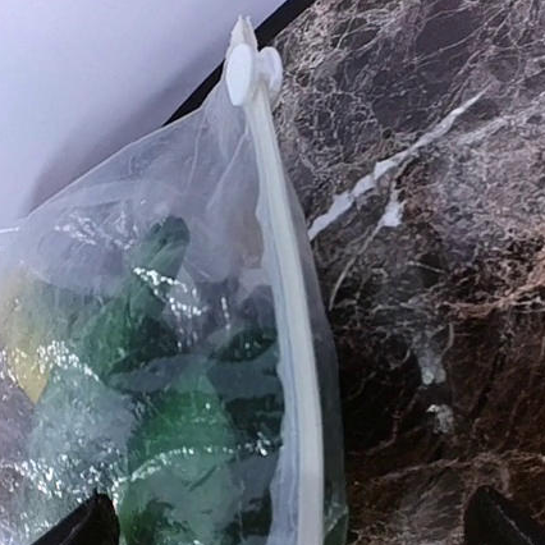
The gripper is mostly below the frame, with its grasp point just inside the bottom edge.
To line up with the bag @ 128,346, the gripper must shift left.
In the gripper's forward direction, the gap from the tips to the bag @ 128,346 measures 2.6 centimeters.
